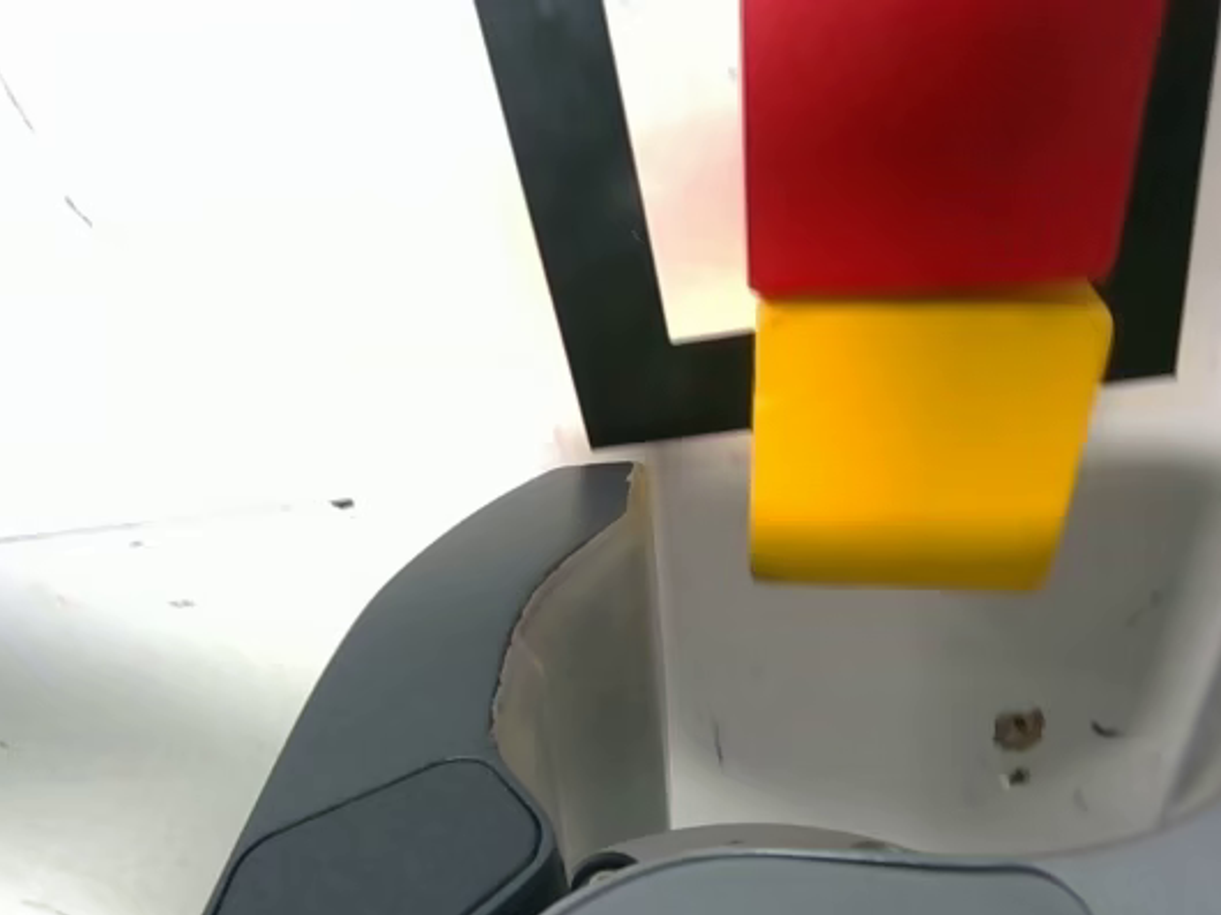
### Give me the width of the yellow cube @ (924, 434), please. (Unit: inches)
1.6 inches

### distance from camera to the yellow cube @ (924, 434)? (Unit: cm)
11.2 centimeters

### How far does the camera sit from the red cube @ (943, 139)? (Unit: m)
0.092 meters

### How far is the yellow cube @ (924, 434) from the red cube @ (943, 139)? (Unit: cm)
3.4 centimeters

